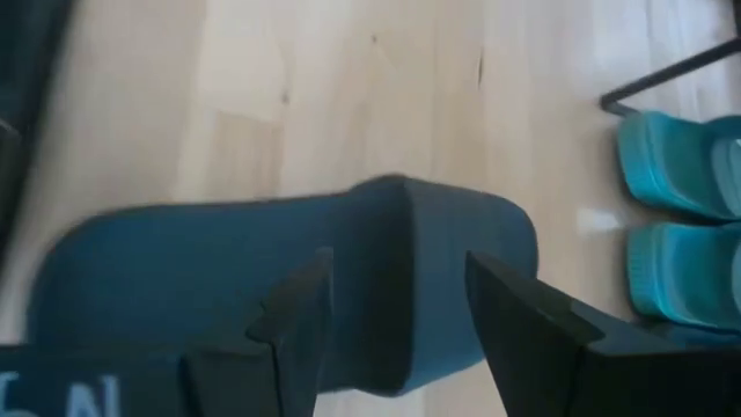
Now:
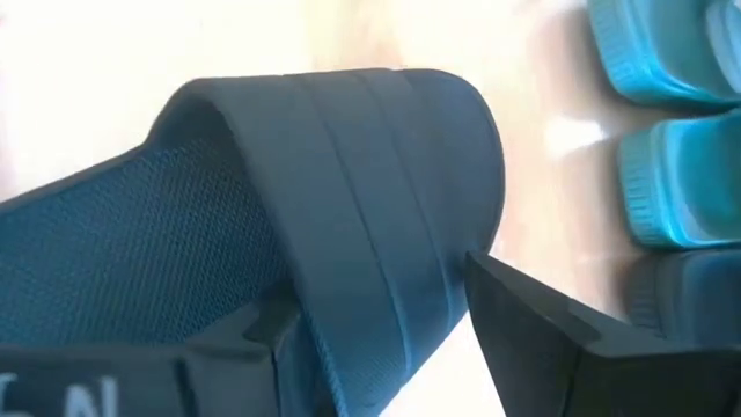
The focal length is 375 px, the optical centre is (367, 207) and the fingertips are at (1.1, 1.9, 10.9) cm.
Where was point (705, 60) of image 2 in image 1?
[707, 184]
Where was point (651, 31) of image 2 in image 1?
[663, 159]
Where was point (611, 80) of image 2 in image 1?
[629, 185]
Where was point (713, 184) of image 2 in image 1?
[700, 277]
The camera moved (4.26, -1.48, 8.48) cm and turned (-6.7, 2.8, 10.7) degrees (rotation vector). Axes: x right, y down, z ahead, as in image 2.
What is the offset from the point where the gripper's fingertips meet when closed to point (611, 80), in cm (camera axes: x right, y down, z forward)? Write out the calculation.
Match in image 1: (629, 185)
Lens distortion: small, but there's too little parallax to triangulate reliably
Estimated depth ≈ 23.3 cm
Right of the camera ≈ 15.4 cm
Down from the camera ≈ -8.0 cm
From the fingertips = (right, down, depth) - fingertips = (15.4, -8.0, 23.3) - (1.1, 1.9, 10.9) = (14.3, -9.9, 12.4) cm
Between the fingers? no
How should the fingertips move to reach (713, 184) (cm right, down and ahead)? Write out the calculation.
Match in image 1: (700, 277)
Lens distortion: small
With the camera's turn undone = (700, 277) rotated by (6.7, -2.8, -10.7) degrees = (670, 173)
Parallax in x = 670 - 713 = -43 px
Pixels from centre = 670 - 367 = 303 px
Depth = (focal length · move right - pixels from centre · move ahead) / parallax = (375 · 4.26 - 303 · 8.48) / (-43) = (1597.5 - 2569.44) / (-43) = -971.94 / (-43) = 22.6 cm
Right of the camera ≈ 21.2 cm
Down from the camera ≈ -1.4 cm
From the fingertips = (right, down, depth) - fingertips = (21.2, -1.4, 22.6) - (1.1, 1.9, 10.9) = (20.1, -3.3, 11.7) cm
Between the fingers? no
